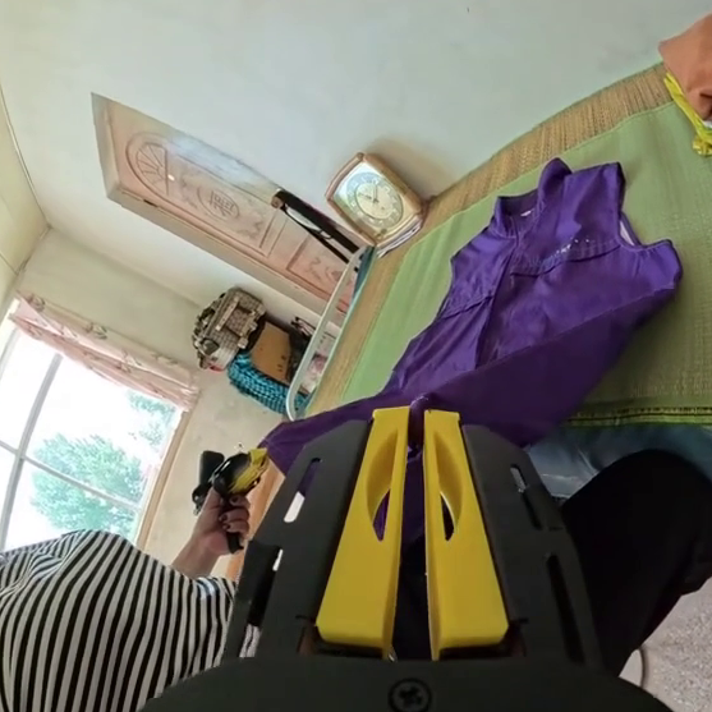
**The point at <242, 274> — depth? A rough figure will do.**
About 219 centimetres.

**Which has the larger distance to the camera, the point at <193, 472> or the point at <138, 192>?**
The point at <193, 472>.

**I wonder if the point at <656, 641> is further away from the camera than the point at <221, 349>.**
No.

**In this picture, how far from the camera is the point at <425, 335>? A rough figure will do.**
About 72 centimetres.

**Is it more than 160 centimetres from the camera to the point at <171, 298>?**
Yes.

**How much is the distance from the point at <425, 335> to the point at <193, 472>? A rough figure will do.**
About 263 centimetres.

